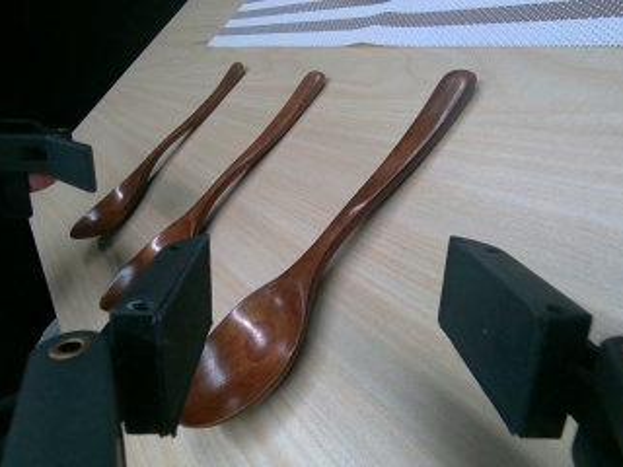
point column 608, row 125 z distance from camera: 0.145 m
depth to point column 493, row 267: 0.082 m
which farther point column 141, row 349 vs point column 314, row 322: point column 314, row 322
camera-nearest of point column 532, row 92 and point column 528, row 413: point column 528, row 413
point column 139, row 374 camera depth: 0.068 m
true distance point column 141, row 349 to point column 608, row 125: 0.158 m
